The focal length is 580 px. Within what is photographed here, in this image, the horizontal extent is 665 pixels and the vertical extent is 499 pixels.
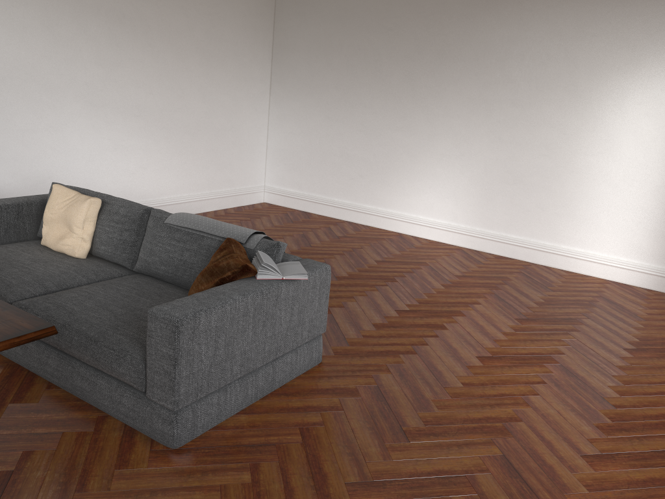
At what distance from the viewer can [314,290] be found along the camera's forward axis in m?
3.37

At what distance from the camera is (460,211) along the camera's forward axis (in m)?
6.86

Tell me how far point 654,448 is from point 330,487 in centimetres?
178

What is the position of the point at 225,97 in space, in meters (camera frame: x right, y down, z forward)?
(-1.36, -2.09, 7.33)

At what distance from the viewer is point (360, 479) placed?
256 cm

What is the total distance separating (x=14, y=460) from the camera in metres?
2.48

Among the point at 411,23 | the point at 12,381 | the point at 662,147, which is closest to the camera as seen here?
the point at 12,381

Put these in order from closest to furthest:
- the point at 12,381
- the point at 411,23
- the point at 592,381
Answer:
the point at 12,381, the point at 592,381, the point at 411,23

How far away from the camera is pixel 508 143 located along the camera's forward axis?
641 centimetres

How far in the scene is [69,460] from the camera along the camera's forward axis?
250 centimetres

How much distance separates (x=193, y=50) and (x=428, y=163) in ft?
10.1

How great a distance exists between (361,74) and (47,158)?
3.79 metres

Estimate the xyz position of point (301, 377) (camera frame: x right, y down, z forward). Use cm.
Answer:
(-19, 69, 341)

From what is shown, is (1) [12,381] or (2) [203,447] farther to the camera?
(1) [12,381]

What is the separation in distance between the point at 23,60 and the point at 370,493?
483cm

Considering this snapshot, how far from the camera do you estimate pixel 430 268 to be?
589cm

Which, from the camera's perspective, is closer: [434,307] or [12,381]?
[12,381]

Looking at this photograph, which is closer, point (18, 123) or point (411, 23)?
point (18, 123)

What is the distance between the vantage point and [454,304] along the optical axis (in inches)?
193

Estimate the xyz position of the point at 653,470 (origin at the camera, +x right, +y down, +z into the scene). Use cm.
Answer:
(158, 103, 284)

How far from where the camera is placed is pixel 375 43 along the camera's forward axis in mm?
7037

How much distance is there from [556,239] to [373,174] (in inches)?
93.6

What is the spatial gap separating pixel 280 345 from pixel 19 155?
3630 millimetres
